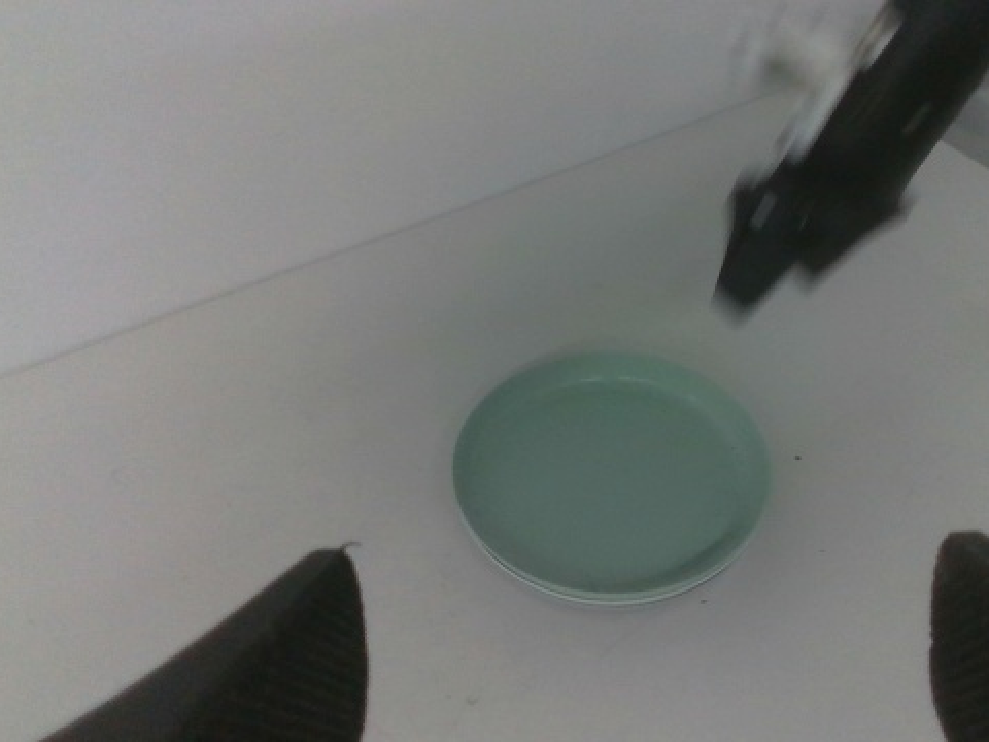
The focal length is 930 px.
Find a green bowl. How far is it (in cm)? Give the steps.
Location: (608, 450)
Edge pixels: (454, 479), (767, 479)
Size in pixels = 767 - 454 = 313 px
Real size ≈ 18.6 cm
Distance = focal length × real size / size in pixels = 930 × 18.6 / 313 = 55.3 cm
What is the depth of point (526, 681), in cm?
47.9
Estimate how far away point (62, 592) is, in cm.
50.4
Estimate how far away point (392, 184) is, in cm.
69.6
